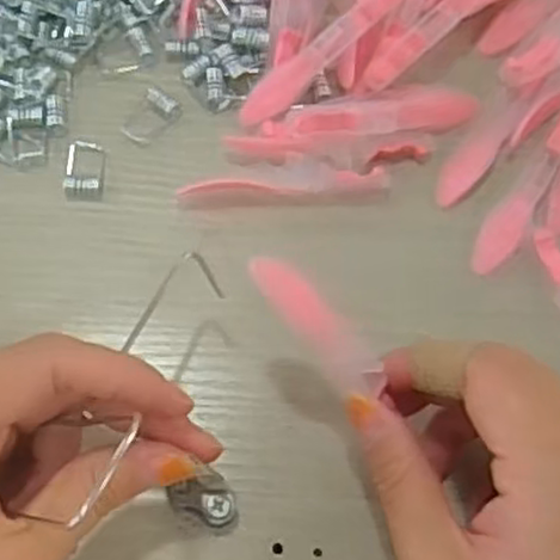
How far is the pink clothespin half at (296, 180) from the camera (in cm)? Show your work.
Opposite edges: (178, 189), (389, 179)
True size ≈ 8.0 cm
Size in pixels = √((389 - 178)² + (189 - 179)²) = 211 px
Focal length ≈ 830 px
Distance = focal length × true size / size in pixels = 830 × 8.0 / 211 = 31.5 cm
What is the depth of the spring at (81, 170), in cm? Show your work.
Opposite edges: (83, 141), (83, 200)
True size ≈ 2.3 cm
Size in pixels = 200 - 141 = 59 px
Distance = focal length × true size / size in pixels = 830 × 2.3 / 59 = 32.4 cm
